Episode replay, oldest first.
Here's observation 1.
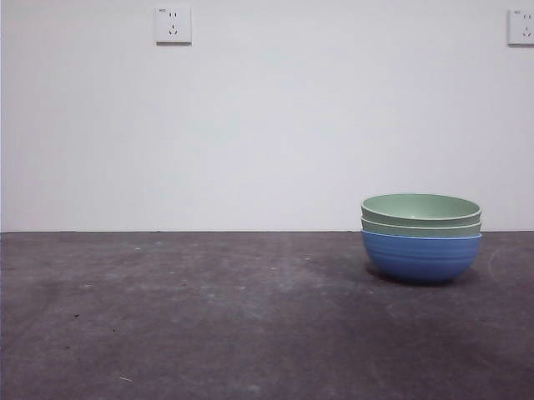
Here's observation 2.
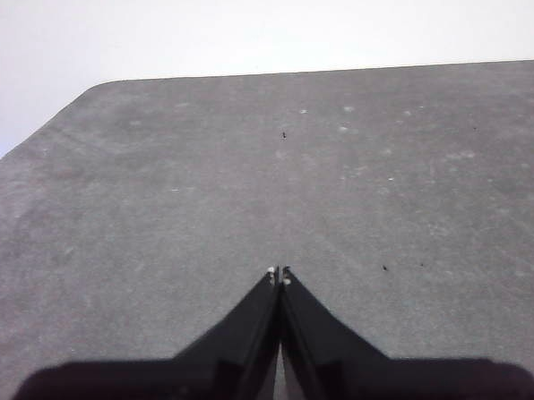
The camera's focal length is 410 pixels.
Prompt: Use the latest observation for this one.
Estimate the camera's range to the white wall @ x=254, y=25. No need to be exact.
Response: 28 in

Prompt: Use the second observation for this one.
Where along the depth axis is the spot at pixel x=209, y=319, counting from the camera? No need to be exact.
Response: 11 in

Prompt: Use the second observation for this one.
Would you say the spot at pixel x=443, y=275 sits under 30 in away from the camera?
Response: Yep

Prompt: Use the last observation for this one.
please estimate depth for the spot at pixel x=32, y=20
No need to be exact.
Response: 28 in

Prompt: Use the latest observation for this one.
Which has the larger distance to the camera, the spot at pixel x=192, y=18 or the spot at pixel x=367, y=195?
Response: The spot at pixel x=192, y=18

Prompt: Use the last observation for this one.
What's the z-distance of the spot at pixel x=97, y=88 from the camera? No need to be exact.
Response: 29 in

